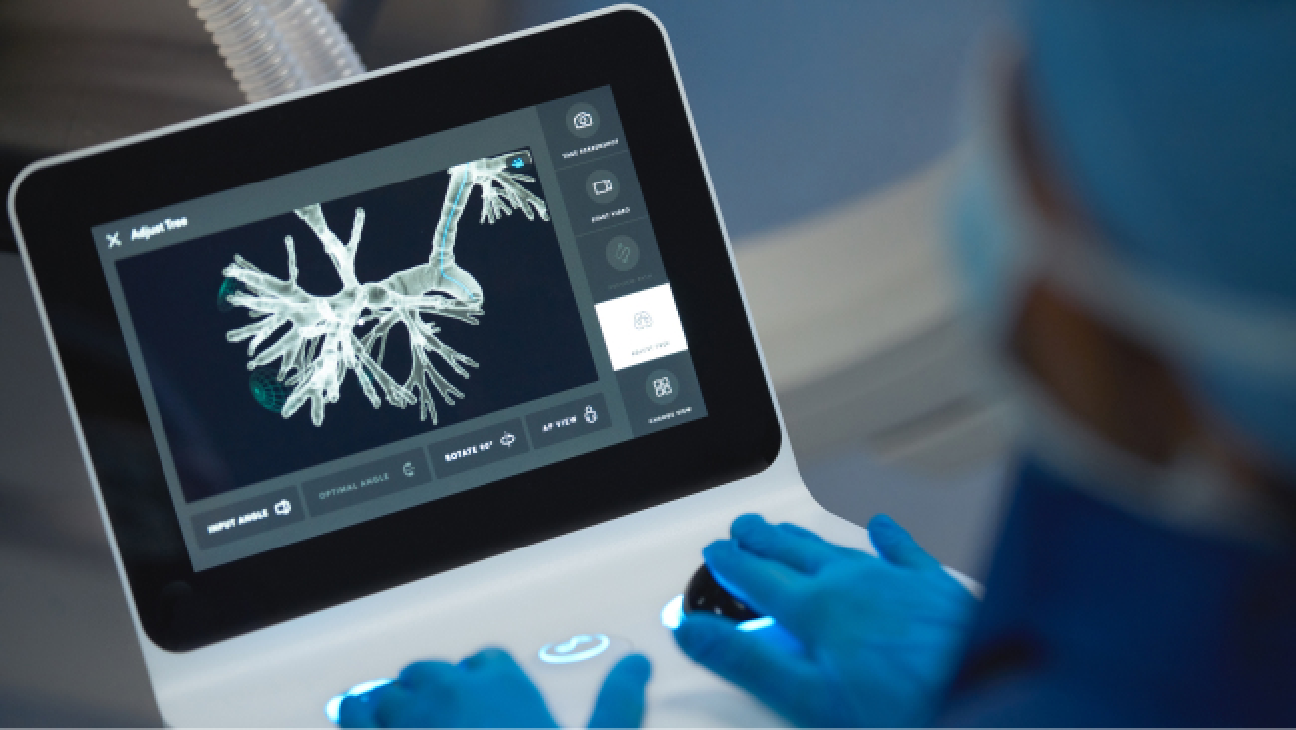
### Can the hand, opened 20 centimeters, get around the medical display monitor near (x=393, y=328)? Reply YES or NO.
NO

